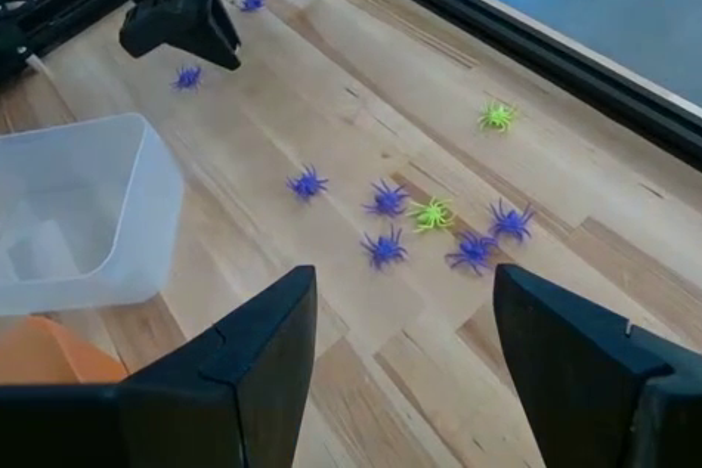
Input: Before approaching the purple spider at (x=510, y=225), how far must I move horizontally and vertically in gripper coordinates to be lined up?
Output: right by 0.082m; down by 0.068m
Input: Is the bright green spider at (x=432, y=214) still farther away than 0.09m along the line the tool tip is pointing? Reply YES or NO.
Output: YES
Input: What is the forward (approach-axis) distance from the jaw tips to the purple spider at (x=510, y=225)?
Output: 0.190m
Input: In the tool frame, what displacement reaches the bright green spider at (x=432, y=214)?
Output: right by 0.033m; down by 0.067m; forward by 0.206m
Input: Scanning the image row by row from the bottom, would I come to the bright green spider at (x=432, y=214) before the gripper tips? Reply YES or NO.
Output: NO
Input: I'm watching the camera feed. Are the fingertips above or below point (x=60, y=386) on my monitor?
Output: above
